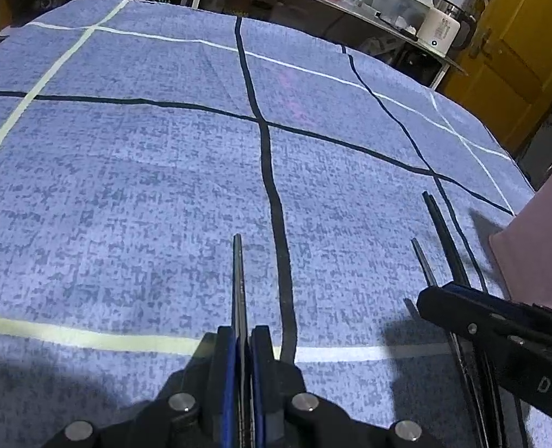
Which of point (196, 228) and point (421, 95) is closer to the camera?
point (196, 228)

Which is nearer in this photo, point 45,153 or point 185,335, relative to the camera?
point 185,335

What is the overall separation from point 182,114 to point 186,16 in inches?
9.78

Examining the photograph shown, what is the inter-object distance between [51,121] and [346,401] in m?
0.214

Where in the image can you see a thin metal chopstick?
[239,284]

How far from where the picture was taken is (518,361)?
95mm

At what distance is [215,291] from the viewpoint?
0.133m

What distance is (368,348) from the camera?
14.3 cm

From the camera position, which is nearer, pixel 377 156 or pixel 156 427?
pixel 156 427

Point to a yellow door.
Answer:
[539,18]

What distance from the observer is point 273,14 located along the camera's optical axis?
1.247 m

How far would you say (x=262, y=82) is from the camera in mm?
281

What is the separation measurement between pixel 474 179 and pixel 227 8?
126.2cm

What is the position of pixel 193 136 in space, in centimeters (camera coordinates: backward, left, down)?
(-19.3, 4.8, -5.3)

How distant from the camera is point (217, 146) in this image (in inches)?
7.63

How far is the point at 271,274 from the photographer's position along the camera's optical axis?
150 millimetres

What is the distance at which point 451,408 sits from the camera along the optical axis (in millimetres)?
137

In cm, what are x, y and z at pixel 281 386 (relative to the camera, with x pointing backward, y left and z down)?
(-8.4, -0.2, 4.4)

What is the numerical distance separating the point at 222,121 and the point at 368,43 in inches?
57.10

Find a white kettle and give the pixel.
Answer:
(443, 23)
